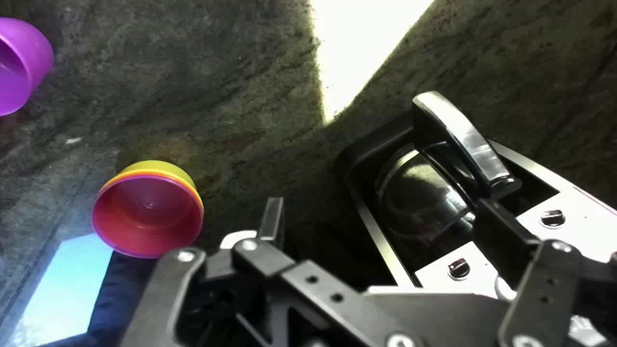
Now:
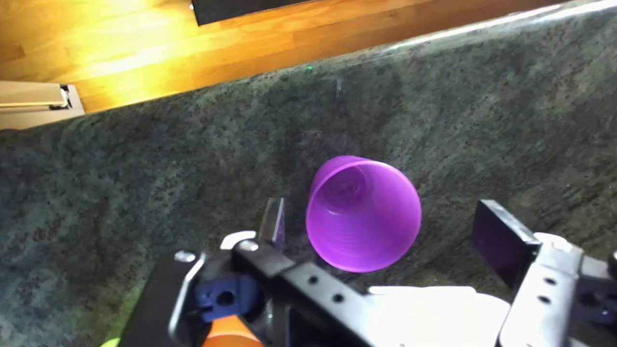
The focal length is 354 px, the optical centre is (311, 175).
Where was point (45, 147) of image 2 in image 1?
out of view
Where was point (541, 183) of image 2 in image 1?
[216, 55]
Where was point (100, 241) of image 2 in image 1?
out of view
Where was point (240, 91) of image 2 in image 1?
out of view
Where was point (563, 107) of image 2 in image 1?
out of view
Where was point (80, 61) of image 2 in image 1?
out of view
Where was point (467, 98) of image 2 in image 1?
out of view
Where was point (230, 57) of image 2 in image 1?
out of view
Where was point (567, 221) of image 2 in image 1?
[245, 89]
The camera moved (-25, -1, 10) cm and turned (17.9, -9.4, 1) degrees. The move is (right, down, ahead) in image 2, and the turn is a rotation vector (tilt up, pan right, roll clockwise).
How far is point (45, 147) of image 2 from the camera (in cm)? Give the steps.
In image 1: out of view, so can't triangulate
Estimated depth ≈ 29.0 cm
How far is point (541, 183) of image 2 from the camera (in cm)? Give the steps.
In image 1: (216, 55)
Lens distortion: small
With the camera's turn undone = (216, 55) rotated by (-17.9, 9.4, -1) degrees = (279, 173)
Shift in x = 279 - 541 = -262 px
Pixels from centre = 279 - 311 = -32 px
Depth = (focal length × move right - pixels from centre × move ahead) / shift = (354 × (-25) - (-32) × 10) / (-262) = (-8850 - (-320)) / (-262) = -8530 / (-262) = 32.6 cm
